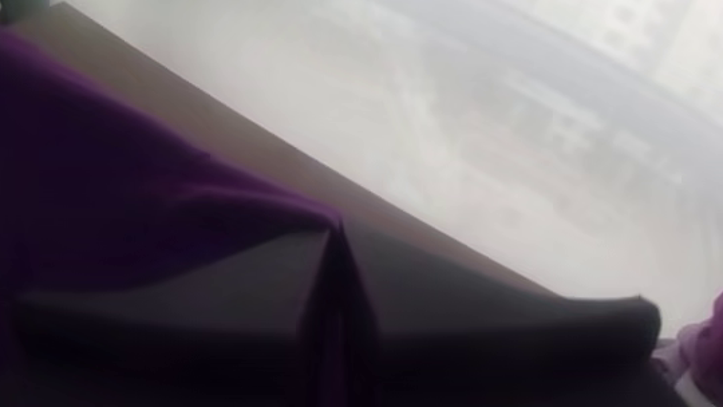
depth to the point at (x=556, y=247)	0.647 m
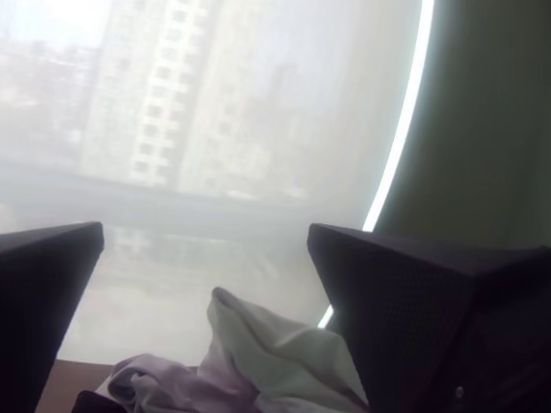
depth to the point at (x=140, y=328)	0.498 m
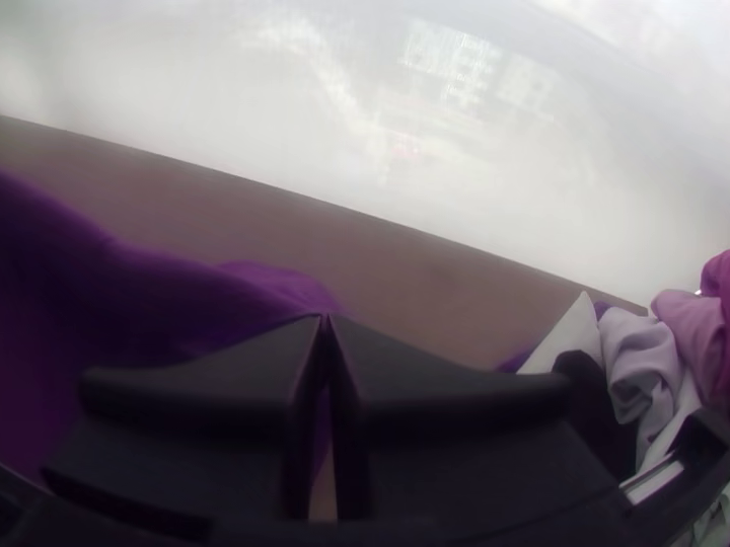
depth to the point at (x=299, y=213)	0.322 m
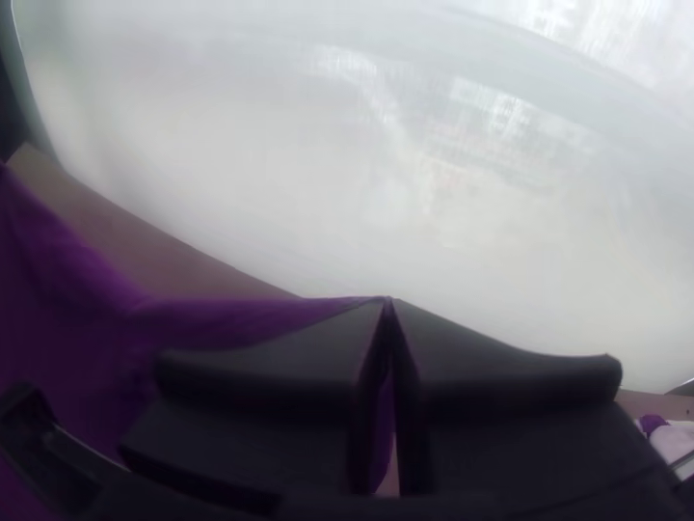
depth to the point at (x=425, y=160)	0.326 m
